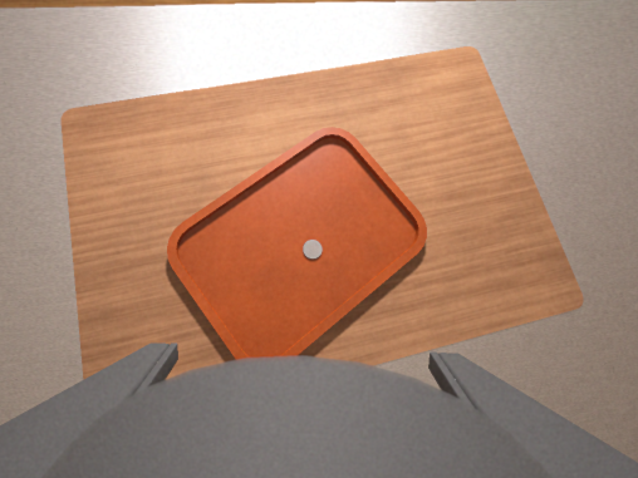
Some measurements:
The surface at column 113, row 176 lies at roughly 31 centimetres from the camera.
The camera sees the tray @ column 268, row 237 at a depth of 32 centimetres.
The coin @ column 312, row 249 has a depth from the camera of 32 centimetres.
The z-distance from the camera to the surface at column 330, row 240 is 33 centimetres.
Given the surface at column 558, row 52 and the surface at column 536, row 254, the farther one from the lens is the surface at column 558, row 52.
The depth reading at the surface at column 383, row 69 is 38 centimetres.
